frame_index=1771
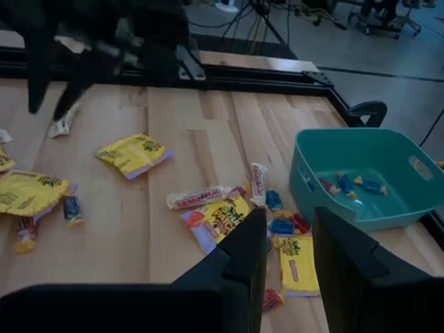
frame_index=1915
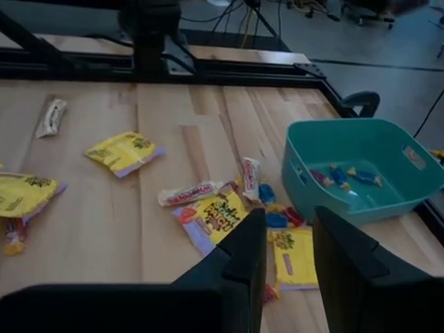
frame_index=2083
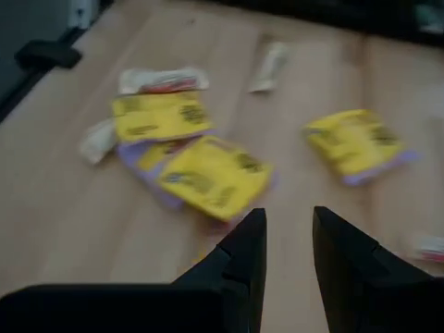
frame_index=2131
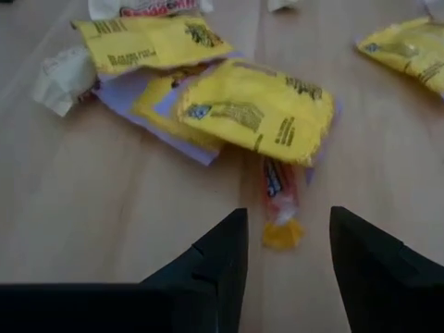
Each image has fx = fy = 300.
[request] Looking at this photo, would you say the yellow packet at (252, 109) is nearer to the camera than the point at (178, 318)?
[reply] Nope.
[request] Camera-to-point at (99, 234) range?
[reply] Approximately 132 mm.
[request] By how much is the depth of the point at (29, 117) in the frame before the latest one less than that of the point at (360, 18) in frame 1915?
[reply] 3949 mm.
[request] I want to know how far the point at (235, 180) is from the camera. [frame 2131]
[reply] Approximately 144 mm.
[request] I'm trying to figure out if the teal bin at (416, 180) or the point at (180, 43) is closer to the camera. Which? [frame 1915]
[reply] The teal bin at (416, 180).
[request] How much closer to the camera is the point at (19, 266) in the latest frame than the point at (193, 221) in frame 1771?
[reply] 228 mm.
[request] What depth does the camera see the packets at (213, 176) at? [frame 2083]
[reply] Approximately 229 mm.
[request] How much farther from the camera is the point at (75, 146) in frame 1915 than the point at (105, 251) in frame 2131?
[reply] 306 mm.
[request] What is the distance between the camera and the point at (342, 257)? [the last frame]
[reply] Approximately 84 mm.
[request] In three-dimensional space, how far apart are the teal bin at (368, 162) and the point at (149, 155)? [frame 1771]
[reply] Approximately 347 mm.
